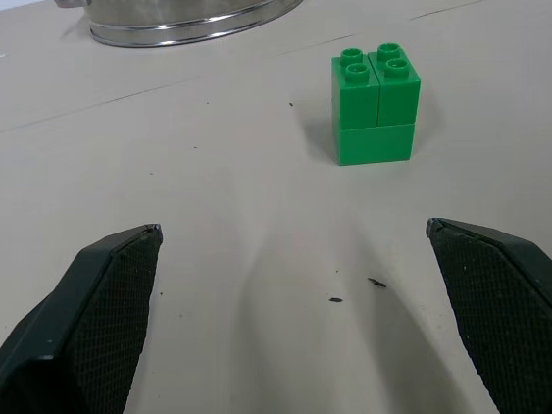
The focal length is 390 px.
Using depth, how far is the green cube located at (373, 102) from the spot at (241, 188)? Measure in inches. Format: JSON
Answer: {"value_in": 2.6}
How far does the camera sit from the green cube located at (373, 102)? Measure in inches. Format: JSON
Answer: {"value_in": 6.3}
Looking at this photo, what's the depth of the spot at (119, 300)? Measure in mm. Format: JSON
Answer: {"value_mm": 71}
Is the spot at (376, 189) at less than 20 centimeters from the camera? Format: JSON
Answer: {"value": true}
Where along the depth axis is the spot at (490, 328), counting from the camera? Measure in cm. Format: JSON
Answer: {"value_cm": 7.6}
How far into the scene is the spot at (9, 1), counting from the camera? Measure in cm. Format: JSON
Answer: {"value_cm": 49.5}
